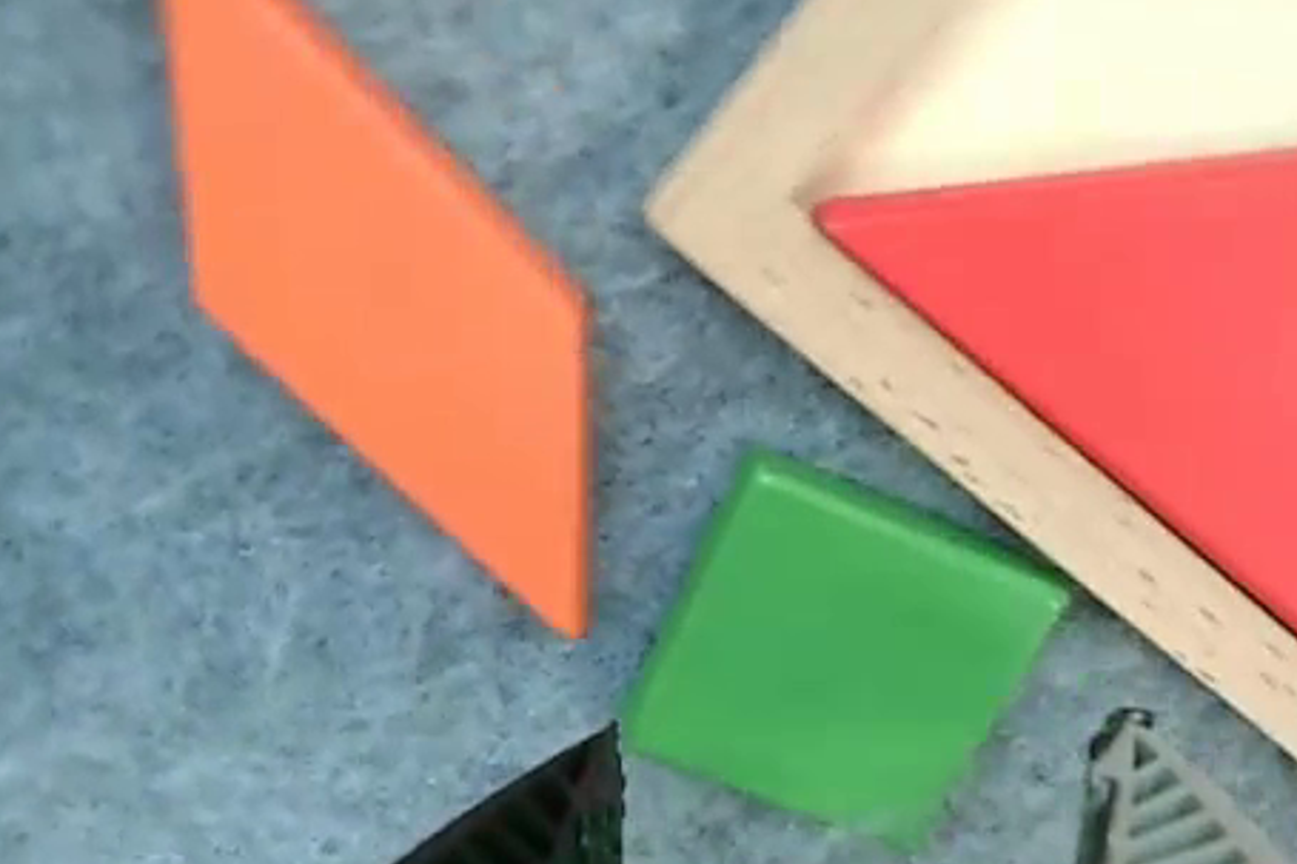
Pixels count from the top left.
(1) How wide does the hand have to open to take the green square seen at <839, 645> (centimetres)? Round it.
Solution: Roughly 4 centimetres.
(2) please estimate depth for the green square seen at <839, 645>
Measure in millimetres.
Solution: Roughly 133 millimetres.
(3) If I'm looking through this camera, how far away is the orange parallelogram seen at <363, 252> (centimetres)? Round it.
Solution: Roughly 12 centimetres.
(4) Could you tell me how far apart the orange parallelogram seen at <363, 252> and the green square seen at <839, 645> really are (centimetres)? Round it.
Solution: Roughly 6 centimetres.
